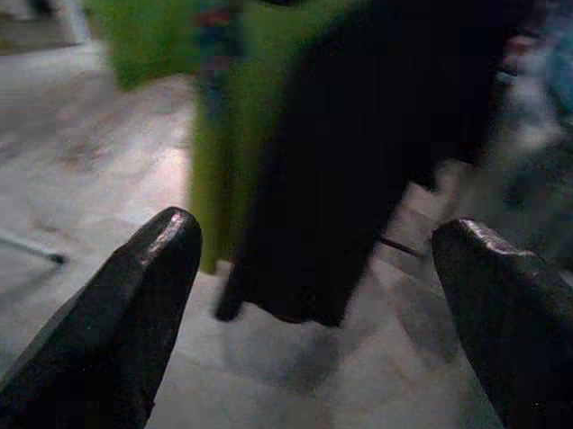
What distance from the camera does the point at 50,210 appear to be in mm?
1005

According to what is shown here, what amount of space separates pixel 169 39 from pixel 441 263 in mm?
450

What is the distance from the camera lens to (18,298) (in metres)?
0.832

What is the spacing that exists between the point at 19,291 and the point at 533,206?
47.80 inches

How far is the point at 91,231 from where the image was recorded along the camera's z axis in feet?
3.197

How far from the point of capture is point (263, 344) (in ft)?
2.764

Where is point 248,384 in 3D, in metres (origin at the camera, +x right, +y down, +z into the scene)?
(-0.082, 0.368, 0.788)

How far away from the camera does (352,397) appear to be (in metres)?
0.793

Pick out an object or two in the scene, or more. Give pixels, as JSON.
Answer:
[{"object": "black shirt", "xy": [359, 151]}]

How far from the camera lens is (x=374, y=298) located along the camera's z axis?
95.7 cm

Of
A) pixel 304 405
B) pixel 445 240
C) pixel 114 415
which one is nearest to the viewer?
pixel 114 415

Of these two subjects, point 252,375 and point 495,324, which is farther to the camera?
point 252,375

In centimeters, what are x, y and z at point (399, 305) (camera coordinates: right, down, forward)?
(29.6, 23.8, 95.2)

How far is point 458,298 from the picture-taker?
0.293 feet

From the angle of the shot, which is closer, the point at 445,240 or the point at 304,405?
the point at 445,240

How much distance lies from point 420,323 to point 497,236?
0.929 m

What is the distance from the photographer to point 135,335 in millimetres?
64

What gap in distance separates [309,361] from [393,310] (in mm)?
263
